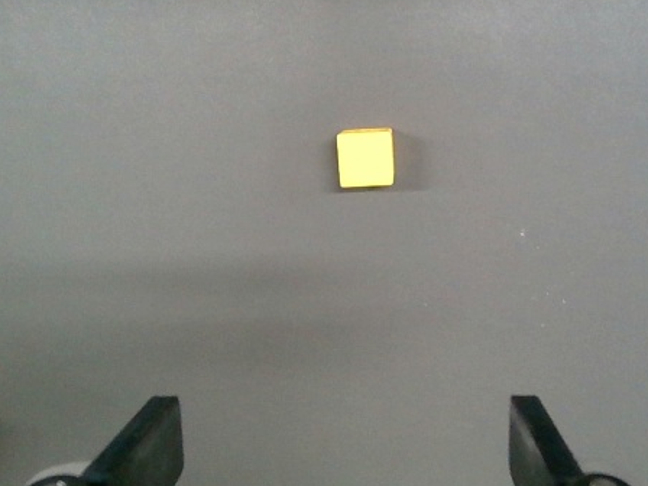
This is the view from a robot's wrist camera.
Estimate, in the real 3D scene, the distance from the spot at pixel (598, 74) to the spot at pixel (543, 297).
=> The spot at pixel (543, 297) lies at a distance from the spot at pixel (598, 74) of about 233 millimetres.
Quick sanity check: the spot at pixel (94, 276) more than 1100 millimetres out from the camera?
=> No
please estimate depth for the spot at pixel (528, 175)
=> The depth at the spot at pixel (528, 175) is 549 millimetres.
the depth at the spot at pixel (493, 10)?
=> From the lens, the spot at pixel (493, 10) is about 514 millimetres away.
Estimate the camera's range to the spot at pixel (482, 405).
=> In camera coordinates, the spot at pixel (482, 405) has a depth of 618 millimetres.
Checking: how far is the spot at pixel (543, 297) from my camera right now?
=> Measured from the camera, the spot at pixel (543, 297) is 578 millimetres away.
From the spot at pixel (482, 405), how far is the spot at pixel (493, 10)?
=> The actual distance between the spot at pixel (482, 405) and the spot at pixel (493, 10) is close to 417 millimetres.
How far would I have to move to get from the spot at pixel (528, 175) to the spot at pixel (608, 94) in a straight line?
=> The distance separating the spot at pixel (528, 175) and the spot at pixel (608, 94) is roughly 109 millimetres.
